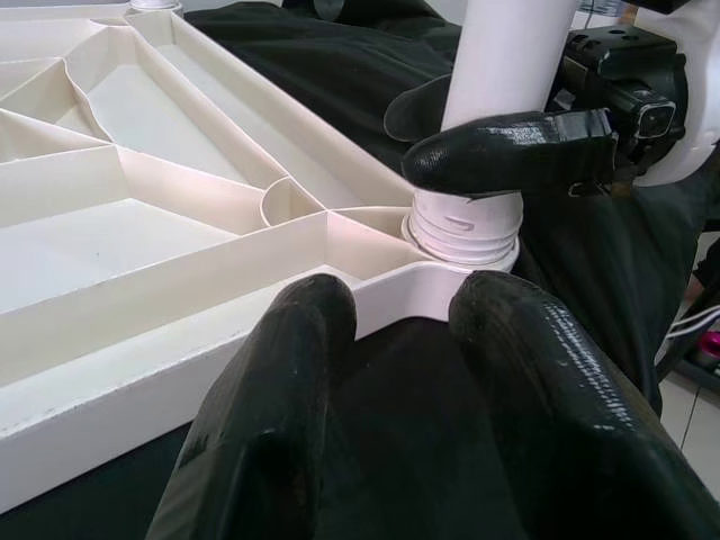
- Depth estimate for the surface at (x=57, y=66), please.
A: 59 centimeters B: 38 centimeters C: 25 centimeters D: 91 centimeters
- C
- Tell me the distance from the viewpoint to the surface at (x=291, y=349).
A: 28 centimeters B: 7 centimeters C: 14 centimeters
- B
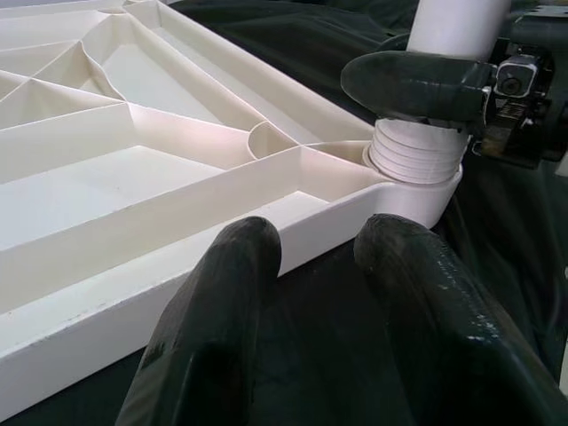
- Depth estimate for the surface at (x=39, y=214), please.
A: 41 centimeters B: 25 centimeters C: 67 centimeters D: 15 centimeters
- D
- Tell me the distance from the viewpoint to the surface at (x=283, y=81).
A: 41 centimeters B: 7 centimeters C: 12 centimeters D: 22 centimeters
- D
